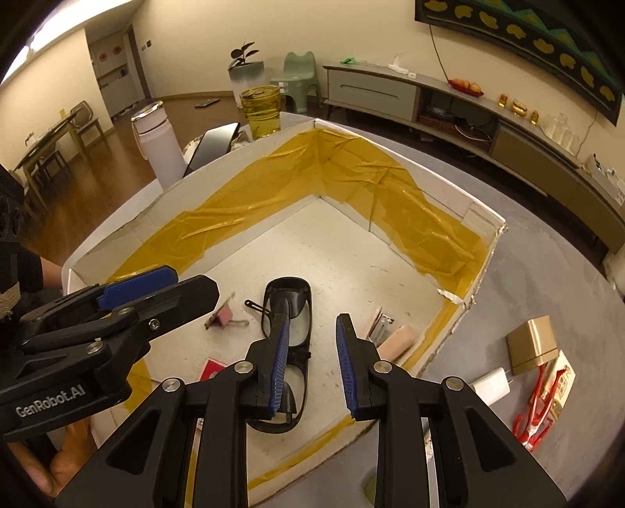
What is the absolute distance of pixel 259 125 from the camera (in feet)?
1.485

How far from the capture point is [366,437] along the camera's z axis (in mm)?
162

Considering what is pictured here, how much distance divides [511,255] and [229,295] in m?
0.389

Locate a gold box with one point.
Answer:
(533, 345)

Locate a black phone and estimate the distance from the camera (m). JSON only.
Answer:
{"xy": [213, 144], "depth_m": 0.405}

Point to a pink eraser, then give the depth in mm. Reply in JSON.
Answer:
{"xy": [397, 342], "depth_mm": 188}

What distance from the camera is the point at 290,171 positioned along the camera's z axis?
0.858 ft

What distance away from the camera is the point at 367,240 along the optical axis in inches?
11.20

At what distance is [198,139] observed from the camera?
16.74 inches

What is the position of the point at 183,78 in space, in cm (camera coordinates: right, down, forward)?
(-188.8, -269.8, 247.1)

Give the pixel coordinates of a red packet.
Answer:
(543, 402)

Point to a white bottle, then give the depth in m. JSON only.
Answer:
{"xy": [158, 148], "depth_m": 0.321}

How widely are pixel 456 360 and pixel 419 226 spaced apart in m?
0.141

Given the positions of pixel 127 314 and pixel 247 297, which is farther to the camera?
pixel 247 297

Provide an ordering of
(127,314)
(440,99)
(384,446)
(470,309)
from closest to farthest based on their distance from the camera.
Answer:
(384,446) < (127,314) < (470,309) < (440,99)

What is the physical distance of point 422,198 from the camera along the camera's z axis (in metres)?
0.190

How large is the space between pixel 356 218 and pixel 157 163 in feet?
1.166

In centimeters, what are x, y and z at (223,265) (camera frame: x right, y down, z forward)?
(-10.3, 0.9, 27.6)

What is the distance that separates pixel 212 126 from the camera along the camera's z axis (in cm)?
175.6

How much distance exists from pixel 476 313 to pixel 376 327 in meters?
0.125

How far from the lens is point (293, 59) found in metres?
1.409

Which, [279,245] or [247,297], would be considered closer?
[247,297]

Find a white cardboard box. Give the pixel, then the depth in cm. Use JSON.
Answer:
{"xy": [484, 213], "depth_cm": 14.4}
